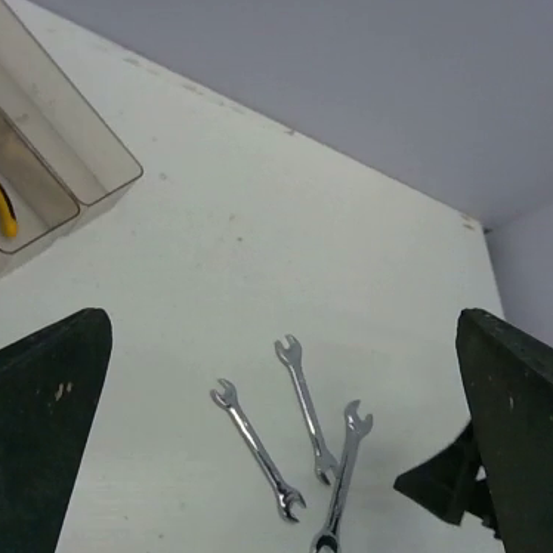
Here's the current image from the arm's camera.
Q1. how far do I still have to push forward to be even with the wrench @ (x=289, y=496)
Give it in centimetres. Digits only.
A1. 8.5

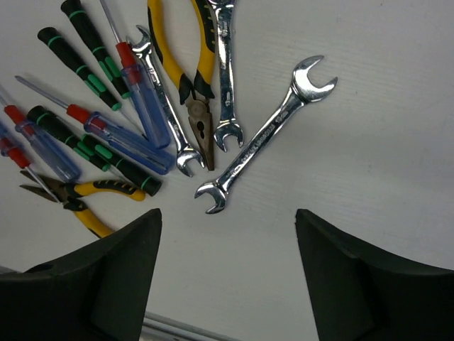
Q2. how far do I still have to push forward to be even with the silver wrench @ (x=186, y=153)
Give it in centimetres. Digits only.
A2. 11.9

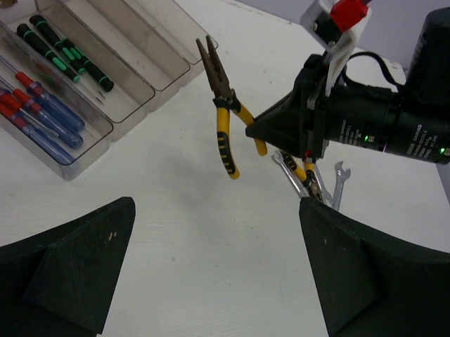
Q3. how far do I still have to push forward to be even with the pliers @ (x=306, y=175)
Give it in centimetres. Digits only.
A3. 23.5

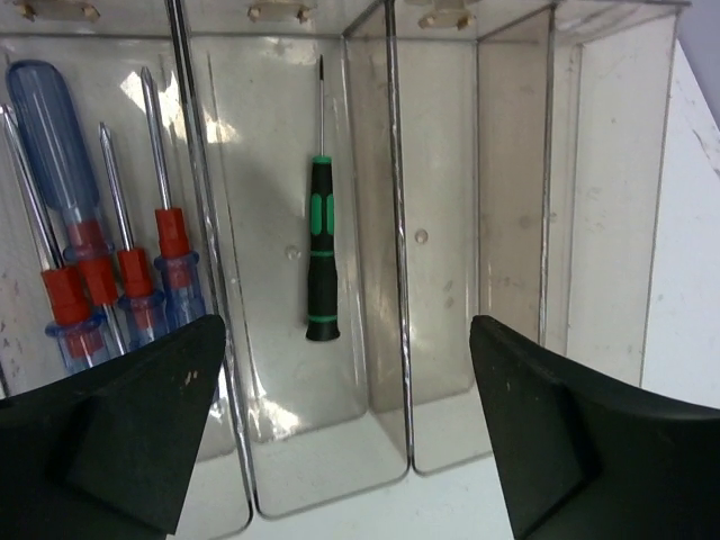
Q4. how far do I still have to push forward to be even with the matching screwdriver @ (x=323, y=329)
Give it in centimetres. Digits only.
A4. 5.1

